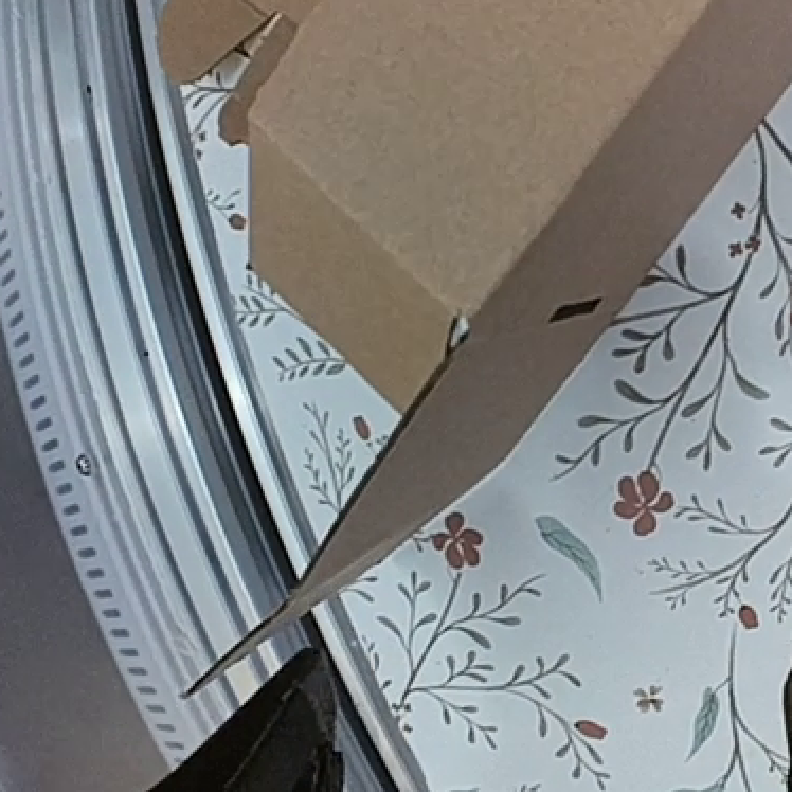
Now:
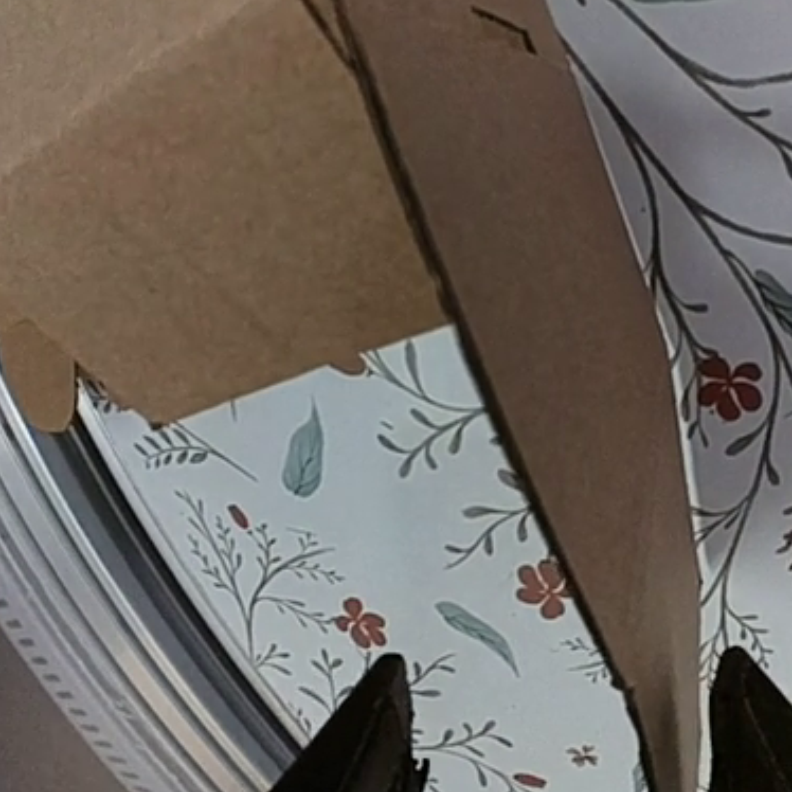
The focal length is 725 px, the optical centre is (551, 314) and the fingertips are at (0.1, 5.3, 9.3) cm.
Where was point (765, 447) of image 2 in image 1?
out of view
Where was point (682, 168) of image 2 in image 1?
[786, 131]
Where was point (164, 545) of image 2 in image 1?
[268, 461]
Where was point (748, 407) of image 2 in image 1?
out of view
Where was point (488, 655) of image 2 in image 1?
[576, 576]
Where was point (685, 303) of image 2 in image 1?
[784, 237]
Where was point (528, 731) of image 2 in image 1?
[599, 667]
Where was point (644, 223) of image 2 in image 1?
[755, 172]
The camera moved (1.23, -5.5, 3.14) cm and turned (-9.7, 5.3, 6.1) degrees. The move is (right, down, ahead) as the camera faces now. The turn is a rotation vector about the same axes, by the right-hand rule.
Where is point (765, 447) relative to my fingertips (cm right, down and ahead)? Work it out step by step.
Same point in image 1: out of view, so can't triangulate
Depth by eye: about 15.7 cm
Right of the camera: about 4.8 cm
Down from the camera: about 3.0 cm
From the fingertips = (right, down, depth) - fingertips = (4.8, 3.0, 15.7) - (0.1, 5.3, 9.3) = (4.7, -2.3, 6.4) cm
If I closed now, would that point be between the fingertips? no
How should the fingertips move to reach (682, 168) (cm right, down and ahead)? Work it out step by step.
Same point in image 1: (786, 131)
Lens distortion: large, but it has little effect on this depth
With the camera's turn undone = (786, 131) rotated by (9.7, -5.3, -6.1) degrees = (698, -22)
Disparity in y = -22 - 168 = -190 px
Pixels from centre = -22 - 314 = -336 px
Depth = (focal length * move down - pixels from centre * move ahead) / disparity = (725 * (-5.5) - (-336) * 3.14) / (-190) = (-3987.5 - (-1055.04)) / (-190) = -2932.46 / (-190) = 15.4 cm
Right of the camera: about 2.9 cm
Down from the camera: about -3.2 cm
From the fingertips = (right, down, depth) - fingertips = (2.9, -3.2, 15.4) - (0.1, 5.3, 9.3) = (2.8, -8.5, 6.1) cm
If I closed now, would that point be between the fingertips? no
